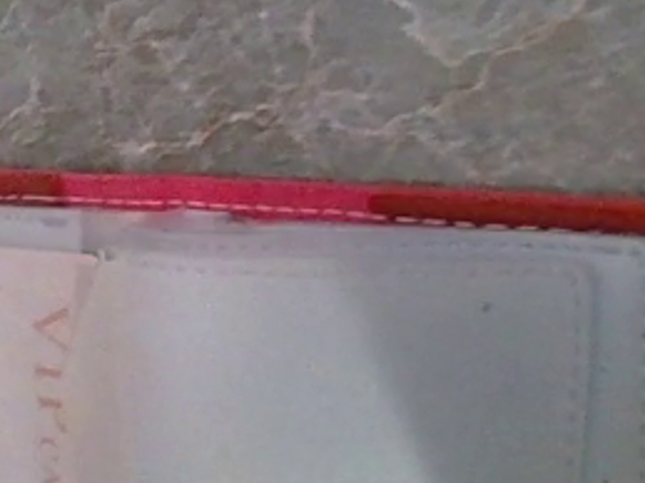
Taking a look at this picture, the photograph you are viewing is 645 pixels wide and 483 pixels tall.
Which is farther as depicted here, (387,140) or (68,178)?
(68,178)

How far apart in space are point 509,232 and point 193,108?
0.040 meters

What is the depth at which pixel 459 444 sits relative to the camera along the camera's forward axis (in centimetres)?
9.4

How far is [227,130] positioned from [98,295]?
0.085 ft

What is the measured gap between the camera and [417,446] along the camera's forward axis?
96 mm

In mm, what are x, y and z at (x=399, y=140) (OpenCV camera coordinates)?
(8, -10, 97)

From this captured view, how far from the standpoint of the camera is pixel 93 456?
0.393 ft

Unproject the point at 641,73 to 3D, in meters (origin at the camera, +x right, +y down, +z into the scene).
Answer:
(0.027, -0.014, 0.084)

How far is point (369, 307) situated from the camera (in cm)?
9.7

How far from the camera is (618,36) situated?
0.085 m

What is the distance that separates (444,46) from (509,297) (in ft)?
0.080

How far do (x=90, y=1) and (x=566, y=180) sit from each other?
0.200 ft

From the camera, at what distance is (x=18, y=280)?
12.4cm

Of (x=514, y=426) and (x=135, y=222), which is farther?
(x=135, y=222)

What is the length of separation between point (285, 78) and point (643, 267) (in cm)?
4.2

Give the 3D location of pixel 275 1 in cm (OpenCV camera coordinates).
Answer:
(-0.5, -2.5, 10.3)

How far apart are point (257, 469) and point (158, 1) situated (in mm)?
53

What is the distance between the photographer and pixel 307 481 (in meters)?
0.103

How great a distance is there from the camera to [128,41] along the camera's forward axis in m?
0.114

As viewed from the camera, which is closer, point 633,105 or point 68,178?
point 633,105

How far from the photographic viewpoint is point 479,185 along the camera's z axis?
9.4cm
